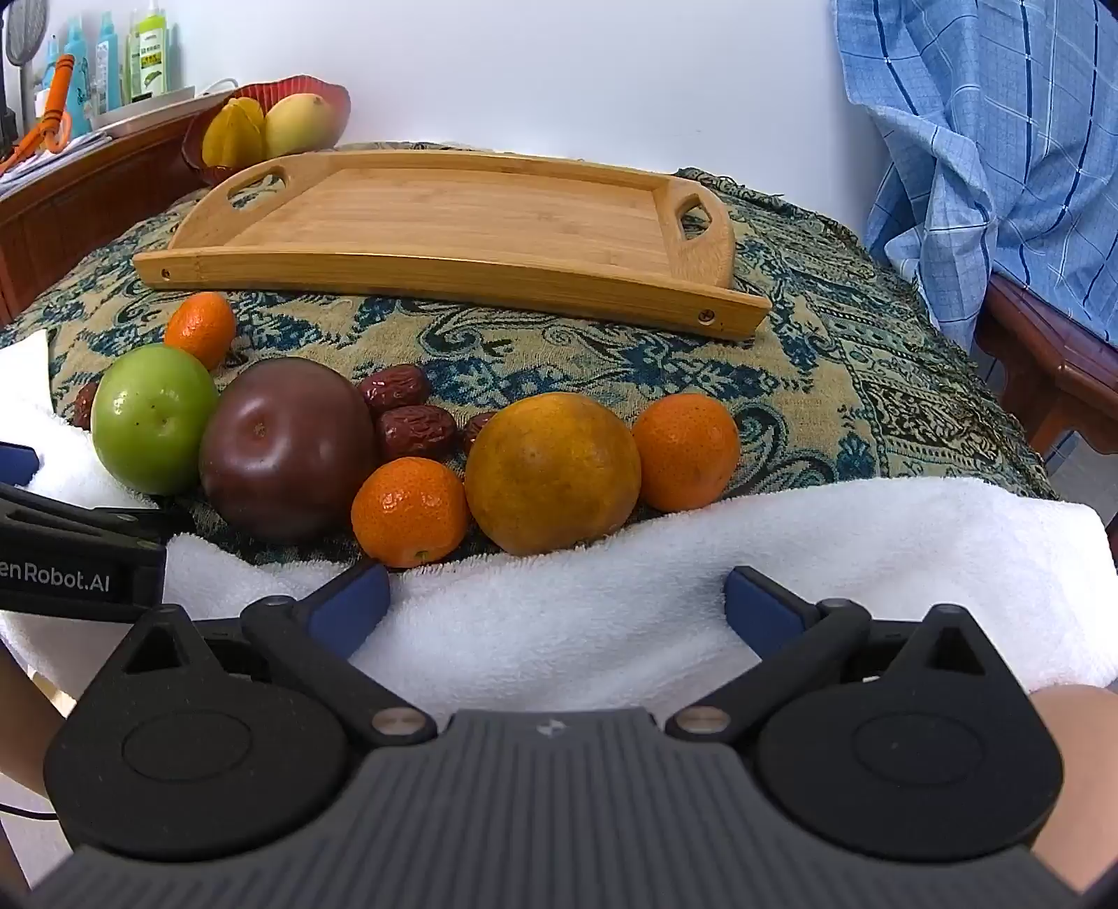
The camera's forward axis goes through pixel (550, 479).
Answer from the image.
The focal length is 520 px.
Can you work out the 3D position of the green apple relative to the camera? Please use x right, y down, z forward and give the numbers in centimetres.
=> -13.9, -1.6, 14.5
